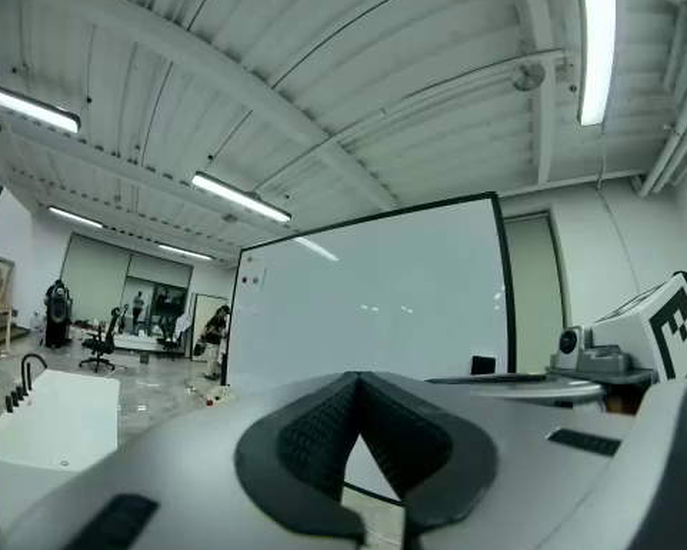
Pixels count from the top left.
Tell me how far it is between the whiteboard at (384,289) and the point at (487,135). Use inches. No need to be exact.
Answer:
approximately 75 inches
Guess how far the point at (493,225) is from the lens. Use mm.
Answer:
approximately 510 millimeters
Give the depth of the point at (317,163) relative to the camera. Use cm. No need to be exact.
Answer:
approximately 212 centimeters
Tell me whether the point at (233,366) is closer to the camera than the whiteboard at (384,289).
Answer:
no
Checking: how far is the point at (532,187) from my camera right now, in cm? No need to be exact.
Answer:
approximately 185 centimeters
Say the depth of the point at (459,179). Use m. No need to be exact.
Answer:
approximately 2.13 meters
